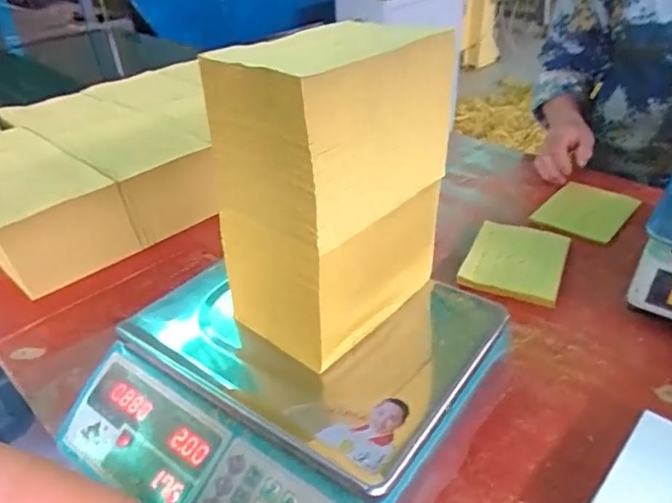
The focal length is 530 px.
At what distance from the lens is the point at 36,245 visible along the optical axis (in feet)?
2.403

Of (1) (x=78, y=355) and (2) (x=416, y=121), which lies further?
(1) (x=78, y=355)

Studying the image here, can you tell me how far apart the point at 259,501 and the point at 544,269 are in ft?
1.542

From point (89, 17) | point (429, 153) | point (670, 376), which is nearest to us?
point (429, 153)

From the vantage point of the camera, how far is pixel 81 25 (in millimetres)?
1771

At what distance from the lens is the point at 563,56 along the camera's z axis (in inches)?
42.56

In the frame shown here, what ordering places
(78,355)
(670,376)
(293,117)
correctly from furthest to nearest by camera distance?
(78,355) → (670,376) → (293,117)

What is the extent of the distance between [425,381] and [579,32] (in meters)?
0.824

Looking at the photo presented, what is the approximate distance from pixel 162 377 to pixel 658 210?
573 millimetres

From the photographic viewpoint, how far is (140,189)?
722 mm

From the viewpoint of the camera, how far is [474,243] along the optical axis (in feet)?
2.438

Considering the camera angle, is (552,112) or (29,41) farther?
(29,41)

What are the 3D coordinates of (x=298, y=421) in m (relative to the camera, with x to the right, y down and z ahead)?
(-0.028, 0.128, 0.398)

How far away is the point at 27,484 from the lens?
27.9 centimetres

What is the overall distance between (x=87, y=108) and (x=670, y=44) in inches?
40.30

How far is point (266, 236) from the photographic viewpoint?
1.395 ft

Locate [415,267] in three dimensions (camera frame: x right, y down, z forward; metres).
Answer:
(0.074, 0.015, 0.494)

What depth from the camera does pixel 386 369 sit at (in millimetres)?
510

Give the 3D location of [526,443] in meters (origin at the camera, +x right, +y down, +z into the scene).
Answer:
(0.177, 0.178, 0.490)

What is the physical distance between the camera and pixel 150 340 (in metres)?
0.471

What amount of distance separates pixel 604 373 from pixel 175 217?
1.883 feet

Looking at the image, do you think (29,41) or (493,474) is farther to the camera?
(29,41)

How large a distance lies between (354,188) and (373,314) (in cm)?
13.1
